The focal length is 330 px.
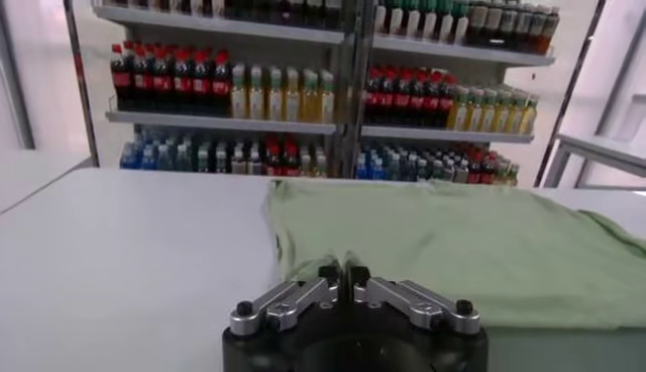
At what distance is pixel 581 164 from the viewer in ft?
8.080

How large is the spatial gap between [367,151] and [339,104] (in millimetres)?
350

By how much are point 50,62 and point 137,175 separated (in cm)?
178.3

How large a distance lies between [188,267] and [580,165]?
297.3 centimetres

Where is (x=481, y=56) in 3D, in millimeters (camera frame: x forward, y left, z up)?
(1442, -683, 583)

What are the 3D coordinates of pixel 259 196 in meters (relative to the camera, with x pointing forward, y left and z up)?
(0.535, 0.107, -0.011)

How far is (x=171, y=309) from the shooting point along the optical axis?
29.8cm

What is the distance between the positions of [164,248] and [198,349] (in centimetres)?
15.5

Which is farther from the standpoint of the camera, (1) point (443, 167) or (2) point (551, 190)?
(1) point (443, 167)

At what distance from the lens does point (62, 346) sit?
0.825 feet

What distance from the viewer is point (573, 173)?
8.225 ft

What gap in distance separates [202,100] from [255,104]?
8.19 inches

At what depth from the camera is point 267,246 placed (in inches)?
16.11

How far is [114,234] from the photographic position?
0.394m

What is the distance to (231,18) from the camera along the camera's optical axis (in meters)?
1.241

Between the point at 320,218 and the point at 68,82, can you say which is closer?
the point at 320,218

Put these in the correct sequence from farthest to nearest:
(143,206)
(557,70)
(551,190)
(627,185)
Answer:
(627,185) → (557,70) → (551,190) → (143,206)

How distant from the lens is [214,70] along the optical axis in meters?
1.279

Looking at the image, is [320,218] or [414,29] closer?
[320,218]

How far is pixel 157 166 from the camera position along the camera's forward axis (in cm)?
134.4

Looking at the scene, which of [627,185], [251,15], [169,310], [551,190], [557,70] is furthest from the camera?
[627,185]

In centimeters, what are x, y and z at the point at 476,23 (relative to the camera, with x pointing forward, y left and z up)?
(141.2, -64.8, 71.0)

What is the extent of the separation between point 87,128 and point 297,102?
771 mm
